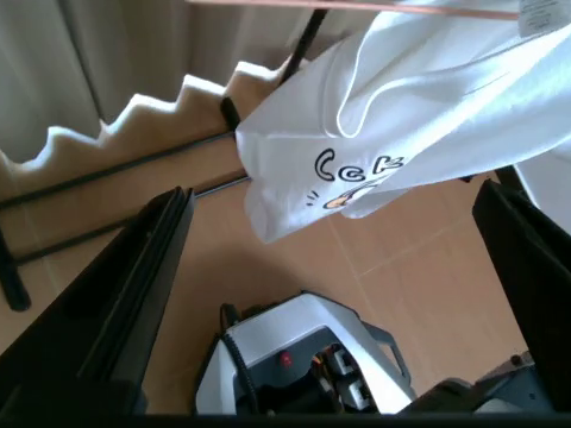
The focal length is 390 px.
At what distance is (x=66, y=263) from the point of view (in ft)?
3.634

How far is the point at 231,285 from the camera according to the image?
1213 millimetres

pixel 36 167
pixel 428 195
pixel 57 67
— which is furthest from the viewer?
pixel 428 195

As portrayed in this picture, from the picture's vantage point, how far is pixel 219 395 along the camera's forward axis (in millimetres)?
885

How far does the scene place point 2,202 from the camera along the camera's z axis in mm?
1091

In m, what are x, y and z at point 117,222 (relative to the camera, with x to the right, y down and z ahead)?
(-0.497, 0.026, 1.166)

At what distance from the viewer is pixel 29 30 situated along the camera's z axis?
30.95 inches

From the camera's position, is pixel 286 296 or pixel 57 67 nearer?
pixel 57 67

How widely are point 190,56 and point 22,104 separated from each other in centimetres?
43.9

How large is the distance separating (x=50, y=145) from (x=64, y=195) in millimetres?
160

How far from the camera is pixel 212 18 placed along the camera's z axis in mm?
963

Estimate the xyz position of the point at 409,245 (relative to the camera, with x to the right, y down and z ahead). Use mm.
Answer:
(461, 117, 1409)

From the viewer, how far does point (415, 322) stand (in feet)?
4.367

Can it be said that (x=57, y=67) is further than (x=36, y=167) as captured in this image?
No

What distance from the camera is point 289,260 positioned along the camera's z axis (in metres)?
1.280

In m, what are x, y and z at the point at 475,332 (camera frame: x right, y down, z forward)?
(0.696, 0.435, 1.376)

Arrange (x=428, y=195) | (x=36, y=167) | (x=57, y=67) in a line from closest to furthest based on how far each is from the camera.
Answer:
(x=57, y=67), (x=36, y=167), (x=428, y=195)

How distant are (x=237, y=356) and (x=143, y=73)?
0.801 m

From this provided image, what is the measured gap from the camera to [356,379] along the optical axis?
1021mm

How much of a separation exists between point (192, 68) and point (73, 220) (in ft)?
1.838

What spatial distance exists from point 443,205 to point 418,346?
55.6cm

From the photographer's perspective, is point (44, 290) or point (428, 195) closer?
point (44, 290)

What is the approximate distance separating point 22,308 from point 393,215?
1.186m
